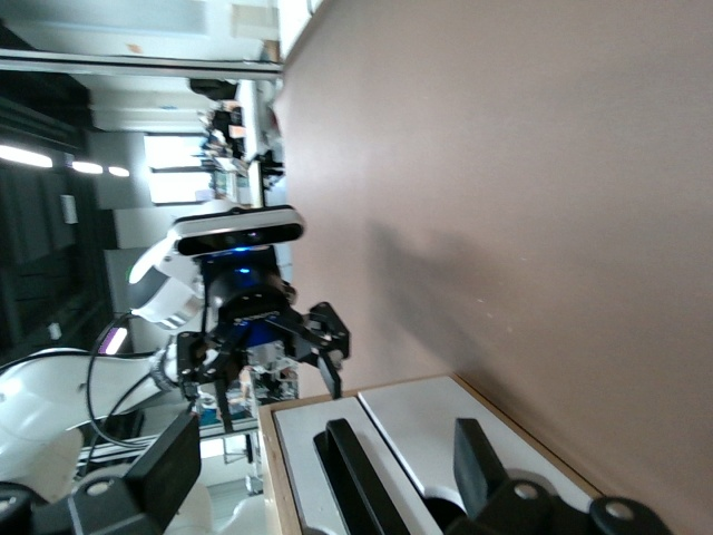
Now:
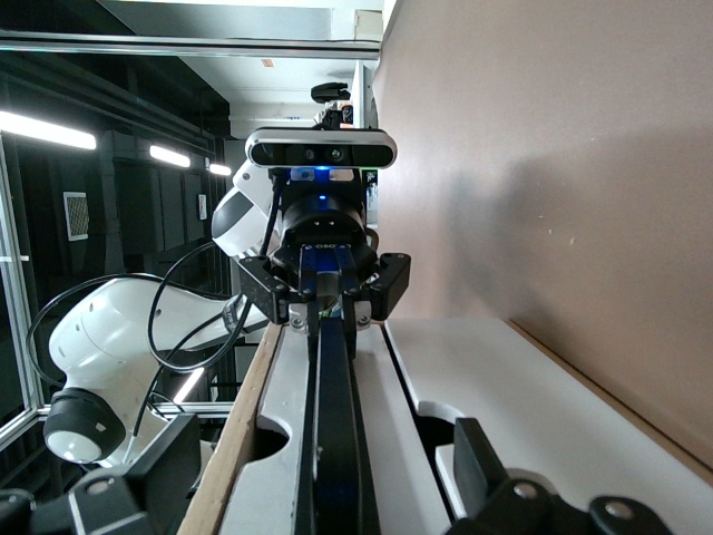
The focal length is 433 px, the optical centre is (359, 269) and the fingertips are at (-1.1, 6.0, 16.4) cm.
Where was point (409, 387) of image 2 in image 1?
[409, 471]
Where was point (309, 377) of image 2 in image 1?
[328, 477]
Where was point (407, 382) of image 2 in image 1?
[405, 466]
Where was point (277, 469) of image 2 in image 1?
out of view
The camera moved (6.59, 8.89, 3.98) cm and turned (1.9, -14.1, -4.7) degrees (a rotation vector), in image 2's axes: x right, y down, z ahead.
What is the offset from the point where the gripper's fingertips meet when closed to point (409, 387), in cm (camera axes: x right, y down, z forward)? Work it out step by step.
Match in image 1: (409, 471)
Lens distortion: small
Without the rotation = (409, 471) rotated by (-1.9, 14.1, 4.7) degrees = (505, 509)
Parallax in y = 509 - 387 = 122 px
Pixels from centre = 509 - 269 = 240 px
Depth = (focal length * move down - pixels from centre * move ahead) / parallax = (433 * 8.89 - 240 * 3.98) / 122 = (3849.37 - 955.2) / 122 = 2894.17 / 122 = 23.7 cm
Right of the camera = (x - centre x) * depth / focal length = (409 - 359) * 23.7 / 433 = 2.7 cm
Down from the camera = (y - centre y) * depth / focal length = (387 - 269) * 23.7 / 433 = 6.5 cm
Offset = (right, down, depth) - fingertips = (2.7, 6.5, 23.7) - (-1.1, 6.0, 16.4) = (3.8, 0.5, 7.3) cm
Between the fingers? no
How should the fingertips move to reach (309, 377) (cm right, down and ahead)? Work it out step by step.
Match in image 1: (328, 477)
Lens distortion: small
Without the rotation = (328, 477) rotated by (-1.9, 14.1, 4.7) degrees = (417, 498)
Parallax in y = 498 - 377 = 121 px
Pixels from centre = 498 - 269 = 229 px
Depth = (focal length * move down - pixels from centre * move ahead) / parallax = (433 * 8.89 - 229 * 3.98) / 121 = (3849.37 - 911.42) / 121 = 2937.95 / 121 = 24.3 cm
Right of the camera = (x - centre x) * depth / focal length = (309 - 359) * 24.3 / 433 = -2.8 cm
Down from the camera = (y - centre y) * depth / focal length = (377 - 269) * 24.3 / 433 = 6.1 cm
Offset = (right, down, depth) - fingertips = (-2.8, 6.1, 24.3) - (-1.1, 6.0, 16.4) = (-1.7, 0.1, 7.9) cm
Between the fingers? no
